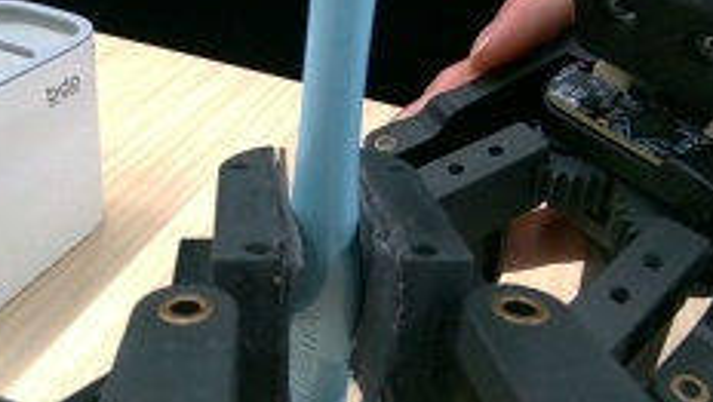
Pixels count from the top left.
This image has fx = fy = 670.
The real-world distance between the spot at pixel (499,311) and the spot at pixel (109,84) is approximately 445 mm.
The real-world distance between the spot at pixel (567,378) and the spot at pixel (1,112) is approximately 242 mm.
The real-world distance between the spot at pixel (244,93) and the spot at pixel (238,133) is approximately 55 mm.
Measured from the camera, the farther of the spot at pixel (499,311) and the spot at pixel (244,93) is the spot at pixel (244,93).
